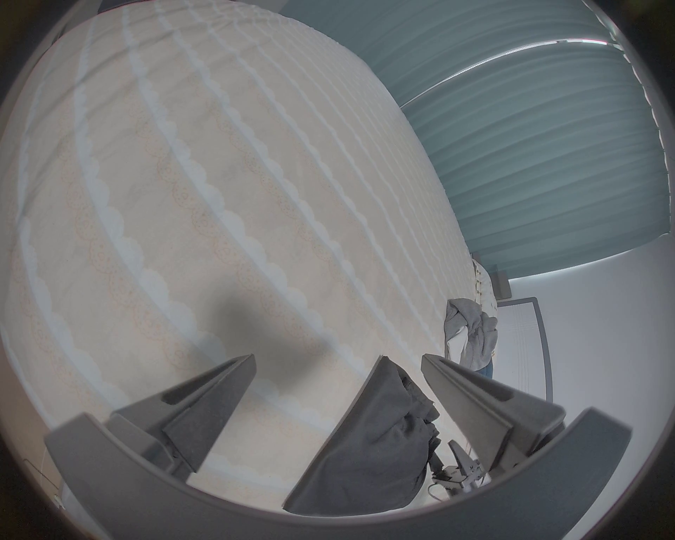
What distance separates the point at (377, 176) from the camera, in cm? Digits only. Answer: 32.9
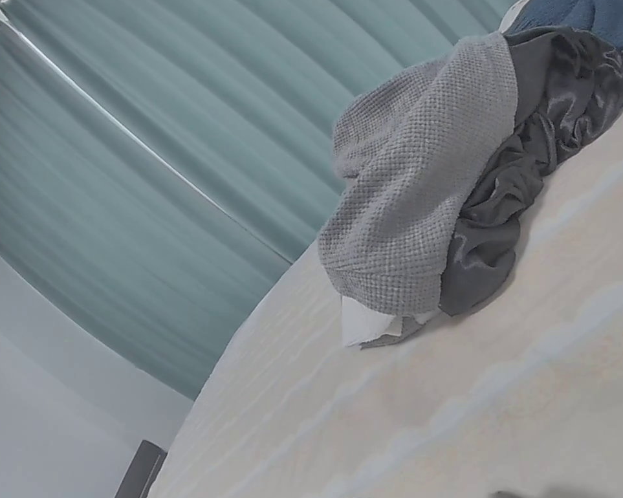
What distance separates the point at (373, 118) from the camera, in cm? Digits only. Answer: 24.6
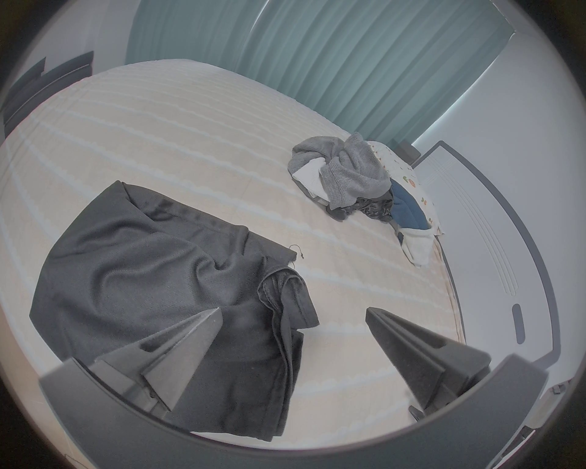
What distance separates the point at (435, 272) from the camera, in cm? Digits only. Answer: 50.3
